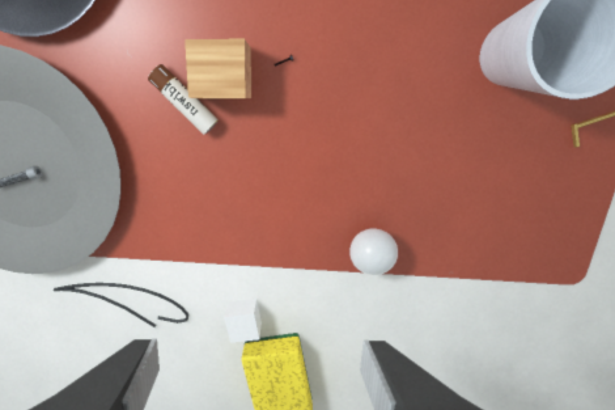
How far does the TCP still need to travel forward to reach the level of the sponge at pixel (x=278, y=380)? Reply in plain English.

Moving straight along its axis, the tool tip reaches the level of the sponge at pixel (x=278, y=380) after 20.9 centimeters.

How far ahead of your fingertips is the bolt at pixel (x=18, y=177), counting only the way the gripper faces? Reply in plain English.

In the pointing direction, the distance still to close between the jaws and the bolt at pixel (x=18, y=177) is 24.2 centimeters.

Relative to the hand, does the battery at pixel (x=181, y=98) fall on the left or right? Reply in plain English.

The battery at pixel (x=181, y=98) lies to the gripper's left.

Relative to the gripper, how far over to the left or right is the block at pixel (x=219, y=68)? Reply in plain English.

The off-center distance of the block at pixel (x=219, y=68) from the gripper centerline is 3.2 centimeters to the left.

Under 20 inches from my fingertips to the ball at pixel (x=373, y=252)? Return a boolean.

True

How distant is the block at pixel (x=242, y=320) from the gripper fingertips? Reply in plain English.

Distance from the claw tips to the block at pixel (x=242, y=320) is estimated at 24.5 centimeters.

